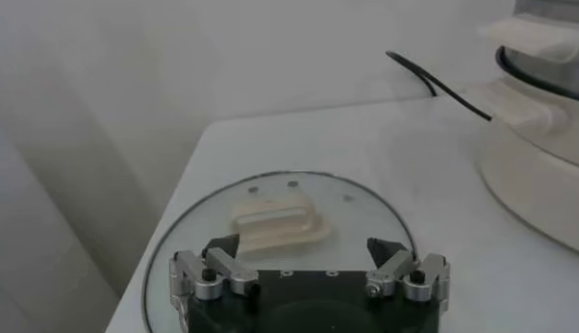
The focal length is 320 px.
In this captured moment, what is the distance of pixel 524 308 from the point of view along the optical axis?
262 millimetres

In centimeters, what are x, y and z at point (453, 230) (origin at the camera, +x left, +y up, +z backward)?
(-17.6, -6.9, -33.9)

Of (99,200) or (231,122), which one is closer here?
(231,122)

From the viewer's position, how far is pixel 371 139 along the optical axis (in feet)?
1.687

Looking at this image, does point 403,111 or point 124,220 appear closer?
point 403,111

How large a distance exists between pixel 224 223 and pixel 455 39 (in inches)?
20.12

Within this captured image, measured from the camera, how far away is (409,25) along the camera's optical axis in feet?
1.802

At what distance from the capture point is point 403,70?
59.5cm

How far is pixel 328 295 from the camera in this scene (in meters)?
0.146

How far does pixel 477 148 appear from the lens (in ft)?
1.494

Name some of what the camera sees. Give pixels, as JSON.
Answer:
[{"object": "lid", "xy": [266, 195]}]

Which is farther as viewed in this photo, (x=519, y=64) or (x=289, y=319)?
(x=519, y=64)

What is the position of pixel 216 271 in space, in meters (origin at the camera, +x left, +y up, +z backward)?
(0.037, -0.054, -0.161)

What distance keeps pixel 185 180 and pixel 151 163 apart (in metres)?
0.280

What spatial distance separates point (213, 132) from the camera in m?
0.597

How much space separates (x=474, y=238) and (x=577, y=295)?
86mm

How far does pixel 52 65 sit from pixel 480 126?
0.763m

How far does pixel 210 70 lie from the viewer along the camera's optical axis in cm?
59.0
